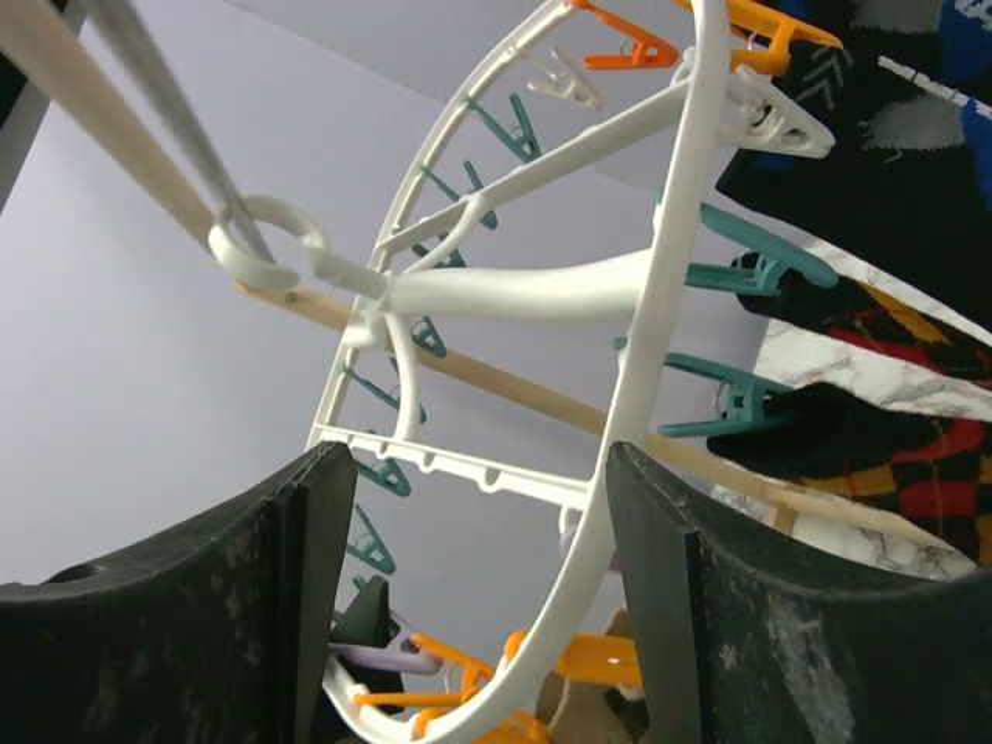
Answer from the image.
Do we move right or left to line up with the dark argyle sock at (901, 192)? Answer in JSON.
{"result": "right"}
